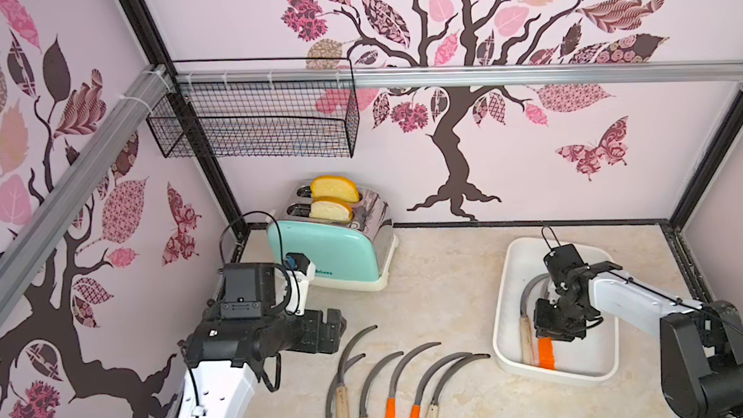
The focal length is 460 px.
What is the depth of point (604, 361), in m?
0.963
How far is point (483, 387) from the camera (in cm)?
95.1
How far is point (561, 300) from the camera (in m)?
0.849
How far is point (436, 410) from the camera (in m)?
0.901
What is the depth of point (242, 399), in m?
0.500
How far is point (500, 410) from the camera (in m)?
0.917
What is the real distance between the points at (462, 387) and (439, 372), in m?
0.058
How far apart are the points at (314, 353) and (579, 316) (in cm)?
46.4
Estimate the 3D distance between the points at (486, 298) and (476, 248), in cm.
16.2
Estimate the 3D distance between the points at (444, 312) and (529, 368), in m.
0.257
